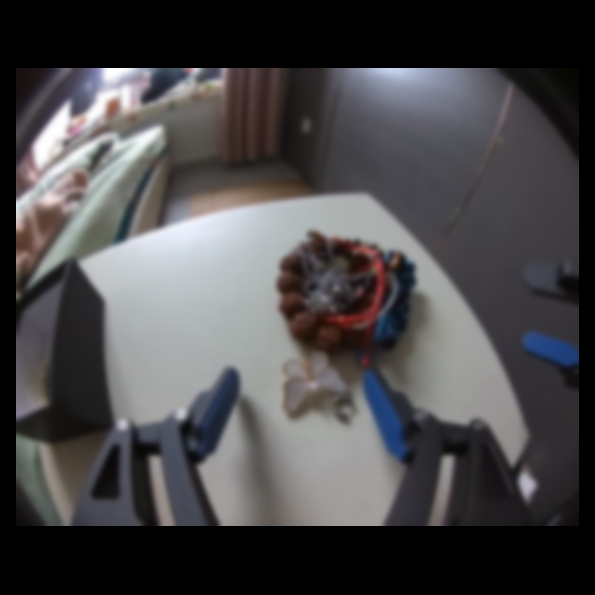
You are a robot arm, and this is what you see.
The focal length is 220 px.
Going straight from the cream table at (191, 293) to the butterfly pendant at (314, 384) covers 112 mm.
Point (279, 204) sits 234 mm from the camera.
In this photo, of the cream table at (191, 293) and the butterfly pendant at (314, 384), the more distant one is the cream table.
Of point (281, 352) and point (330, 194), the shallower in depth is point (281, 352).
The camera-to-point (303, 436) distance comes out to 105 mm.
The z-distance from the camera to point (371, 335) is 126 mm.
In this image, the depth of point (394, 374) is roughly 131 mm.
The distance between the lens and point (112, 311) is 136 mm.
